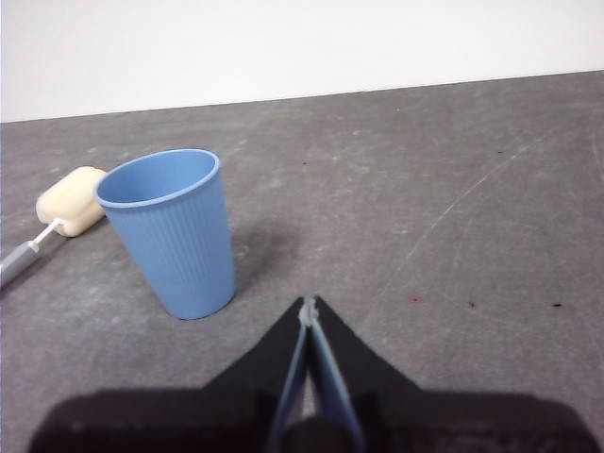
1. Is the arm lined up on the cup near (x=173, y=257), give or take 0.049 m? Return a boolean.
false
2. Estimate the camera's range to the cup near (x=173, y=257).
0.273 m
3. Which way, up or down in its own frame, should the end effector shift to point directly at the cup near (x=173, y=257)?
down
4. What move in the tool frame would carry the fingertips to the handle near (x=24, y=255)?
left: 0.262 m, then down: 0.096 m, then forward: 0.242 m
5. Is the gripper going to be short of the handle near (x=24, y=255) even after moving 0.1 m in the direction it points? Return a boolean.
true
